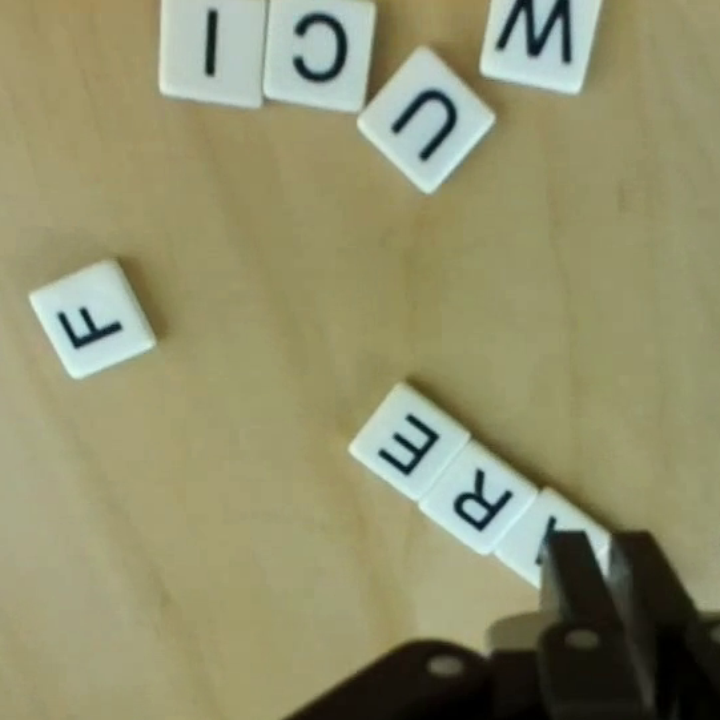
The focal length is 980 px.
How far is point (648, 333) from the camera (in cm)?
19.0
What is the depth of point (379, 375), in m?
0.196
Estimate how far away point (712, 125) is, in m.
0.178
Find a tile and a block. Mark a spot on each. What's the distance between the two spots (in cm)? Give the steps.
Tile: at (85, 306), depth ≈ 19.1 cm
Block: at (423, 123), depth ≈ 17.7 cm
Difference across the image ≈ 7.3 cm
Depth difference = 19.1 - 17.7 = 1.4 cm
Total distance = √(difference across the image² + depth difference²) = √(7.3² + 1.4²) = 7.4 cm
